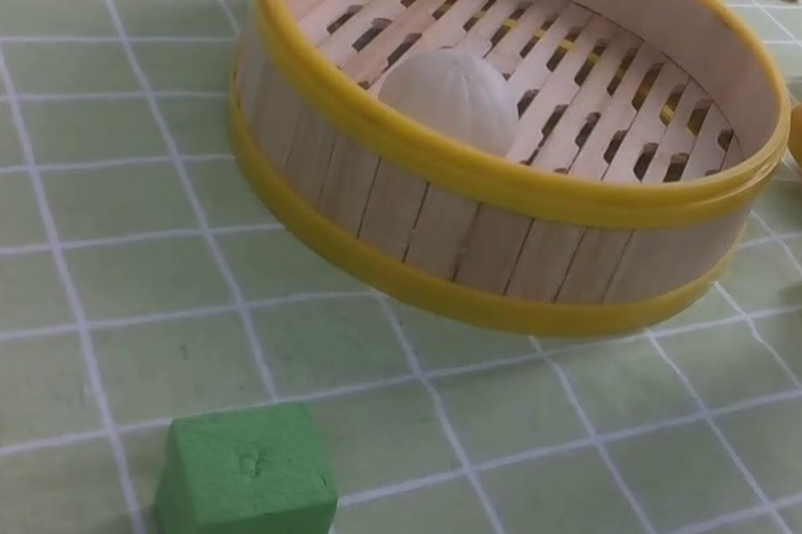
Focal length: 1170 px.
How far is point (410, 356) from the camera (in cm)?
37.9
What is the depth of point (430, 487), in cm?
34.1
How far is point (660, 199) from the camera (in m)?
0.387
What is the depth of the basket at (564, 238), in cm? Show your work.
Actual span ≈ 18.9 cm
Edge pixels: (246, 29), (754, 198)
Apparent span = √((754 - 246)² + (198 - 29)²) = 535 px
Distance = focal length · actual span / apparent span = 1170 · 18.9 / 535 = 41.3 cm
